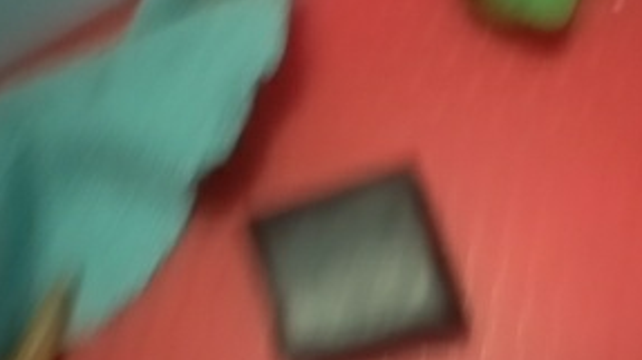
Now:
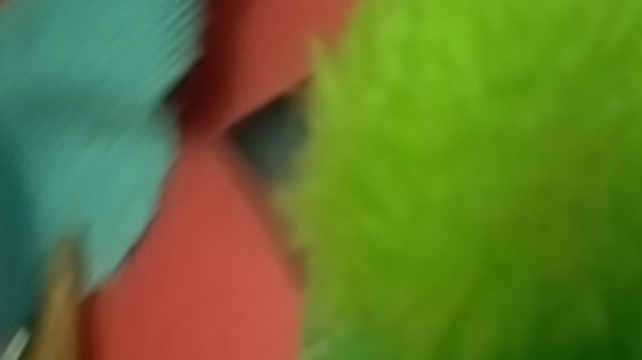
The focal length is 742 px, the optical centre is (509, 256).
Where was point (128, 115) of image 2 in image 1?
[163, 183]
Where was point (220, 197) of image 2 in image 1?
[218, 278]
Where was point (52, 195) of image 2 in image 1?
[62, 240]
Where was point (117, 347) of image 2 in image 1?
out of view
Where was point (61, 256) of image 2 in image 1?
[54, 297]
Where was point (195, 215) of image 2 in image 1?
[191, 289]
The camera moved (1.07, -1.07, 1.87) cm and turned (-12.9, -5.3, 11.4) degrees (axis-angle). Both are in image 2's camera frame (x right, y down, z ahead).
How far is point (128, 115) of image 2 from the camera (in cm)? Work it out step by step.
Same point in image 1: (163, 183)
Lens distortion: too large to triangulate
Depth ≈ 17.2 cm
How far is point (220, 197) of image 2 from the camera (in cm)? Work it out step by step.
Same point in image 1: (218, 278)
Lens distortion: small
Corrected for the turn = (218, 278) rotated by (12.9, 5.3, -11.4) degrees = (285, 162)
Parallax in x = 285 − 220 = 65 px
Pixels from centre = 285 − 509 = -224 px
Depth = (focal length × move right − pixels from centre × move ahead) / parallax = (742 × 1.07 − (-224) × 1.87) / 65 = (793.94 − (-418.88)) / 65 = 1212.82 / 65 = 18.7 cm
